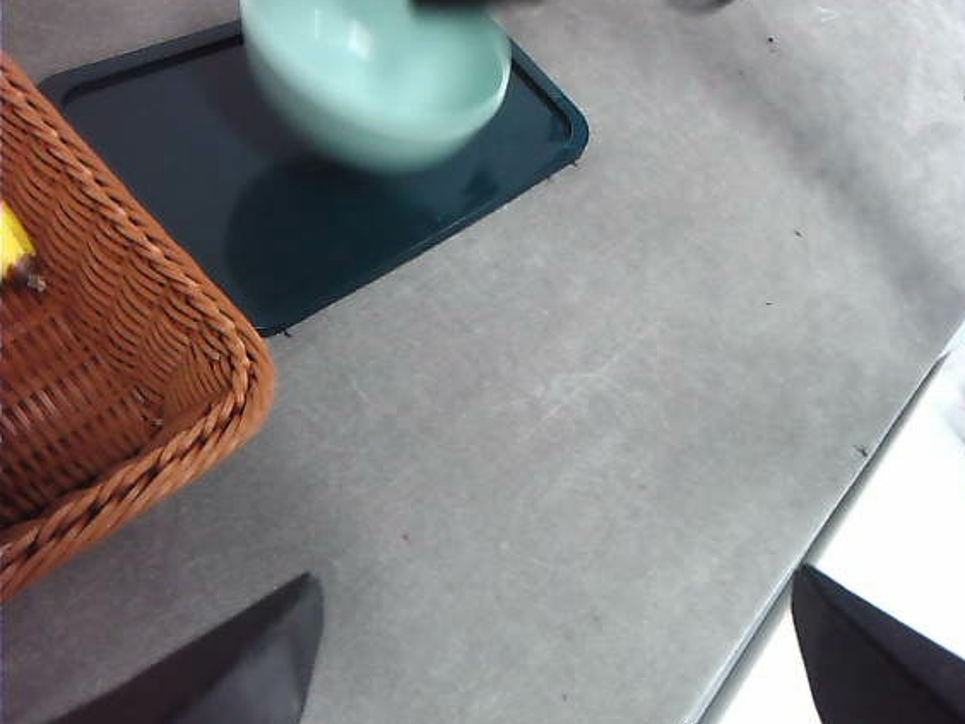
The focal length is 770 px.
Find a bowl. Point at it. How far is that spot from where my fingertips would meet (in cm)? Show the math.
Where the fingertips would meet: pixel (566, 591), depth ~ 12.3 cm
Bowl: pixel (375, 69), depth ~ 41.7 cm
Forward = object depth - fingertip depth = 41.7 - 12.3 = 29.4 cm
Right of the fingertips ~ -10.0 cm
Down from the fingertips ~ -20.9 cm
Straight-line distance = sqrt(forward**2 + right**2 + down**2) = sqrt(29.4**2 + (-10.0)**2 + (-20.9)**2) = 37.4 cm
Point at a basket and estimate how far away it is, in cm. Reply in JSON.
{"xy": [103, 370], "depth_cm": 31.6}
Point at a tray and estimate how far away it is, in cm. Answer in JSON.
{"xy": [343, 218], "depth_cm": 39.9}
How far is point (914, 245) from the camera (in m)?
0.58
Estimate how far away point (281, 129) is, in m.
0.41
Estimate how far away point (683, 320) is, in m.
0.46
